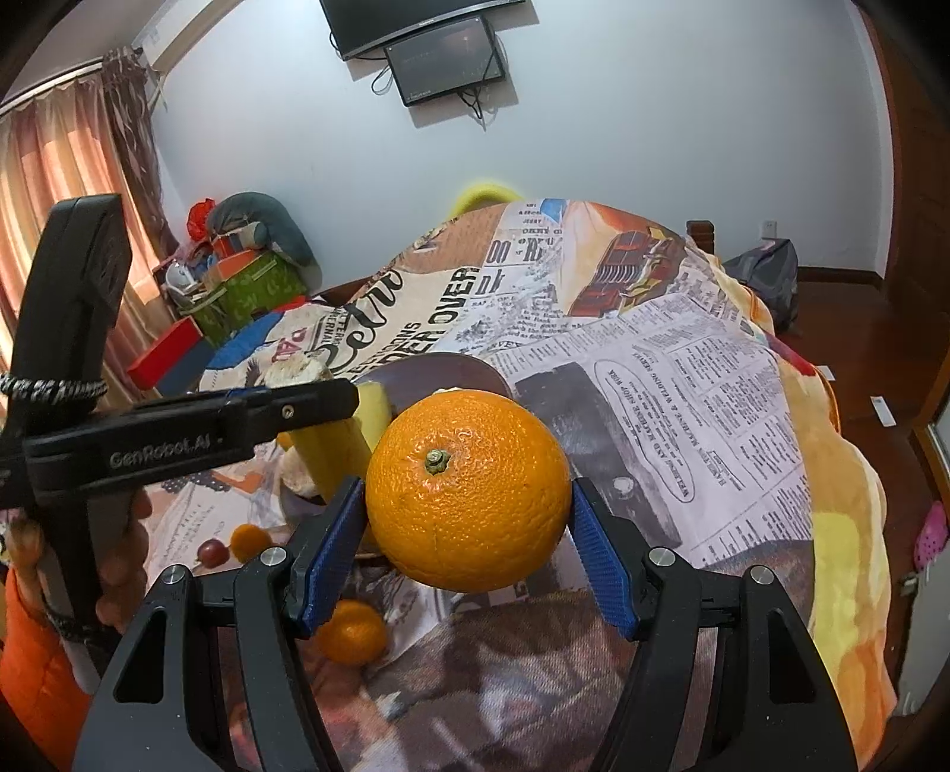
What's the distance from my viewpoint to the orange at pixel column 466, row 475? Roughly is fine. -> approx. 9 cm
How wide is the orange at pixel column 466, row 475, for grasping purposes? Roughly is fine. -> approx. 6 cm
